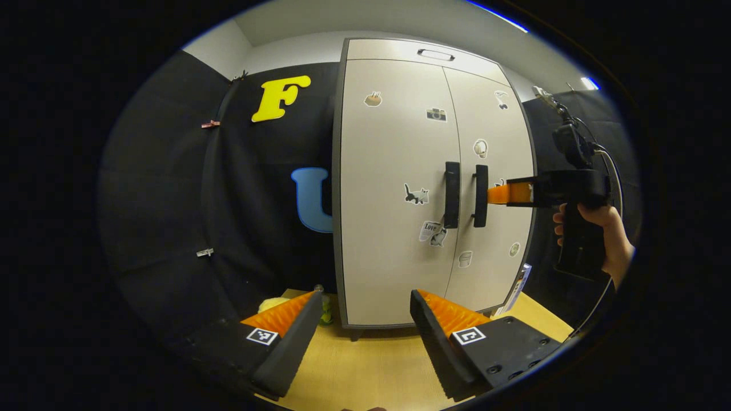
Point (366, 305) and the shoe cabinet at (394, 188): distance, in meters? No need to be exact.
roughly 0.33 meters
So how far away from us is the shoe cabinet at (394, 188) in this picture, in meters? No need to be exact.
Depth: 0.36 meters.
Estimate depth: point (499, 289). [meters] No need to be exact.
Point (499, 289) sits about 0.37 meters away.
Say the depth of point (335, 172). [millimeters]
Close to 358 millimeters.
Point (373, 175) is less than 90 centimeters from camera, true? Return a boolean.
True
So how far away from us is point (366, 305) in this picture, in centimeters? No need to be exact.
It's about 40 centimeters away.
